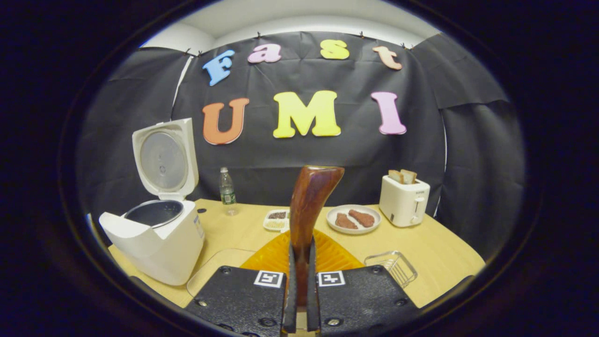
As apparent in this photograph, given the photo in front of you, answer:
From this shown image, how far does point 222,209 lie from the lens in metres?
0.632

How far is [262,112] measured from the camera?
74.7 cm

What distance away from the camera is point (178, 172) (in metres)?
0.303

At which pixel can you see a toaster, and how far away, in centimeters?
(403, 200), 39.0 centimeters

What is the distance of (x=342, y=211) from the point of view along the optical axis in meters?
0.583

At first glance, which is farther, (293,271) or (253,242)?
(253,242)

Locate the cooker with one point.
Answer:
(157,243)

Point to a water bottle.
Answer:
(226,189)

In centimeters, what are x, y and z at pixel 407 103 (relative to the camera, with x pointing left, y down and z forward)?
(-67.5, -48.8, 64.8)

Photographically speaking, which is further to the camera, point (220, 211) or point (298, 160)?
point (298, 160)

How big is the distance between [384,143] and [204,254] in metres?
0.959

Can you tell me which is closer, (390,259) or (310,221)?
(310,221)

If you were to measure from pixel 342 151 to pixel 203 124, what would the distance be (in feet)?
2.797

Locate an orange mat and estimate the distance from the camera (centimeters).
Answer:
(281, 252), 9.2 centimeters

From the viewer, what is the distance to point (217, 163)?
77.5 cm

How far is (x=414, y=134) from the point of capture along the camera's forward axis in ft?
2.236

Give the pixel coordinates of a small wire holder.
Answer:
(392,267)

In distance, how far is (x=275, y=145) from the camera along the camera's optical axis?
0.765m

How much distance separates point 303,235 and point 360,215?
0.521 metres

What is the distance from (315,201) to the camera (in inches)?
3.29

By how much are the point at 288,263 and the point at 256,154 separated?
0.749 metres

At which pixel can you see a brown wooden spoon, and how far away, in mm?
(310, 201), 84 mm

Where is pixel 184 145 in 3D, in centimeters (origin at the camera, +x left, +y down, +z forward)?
(29.2, -7.6, 28.7)
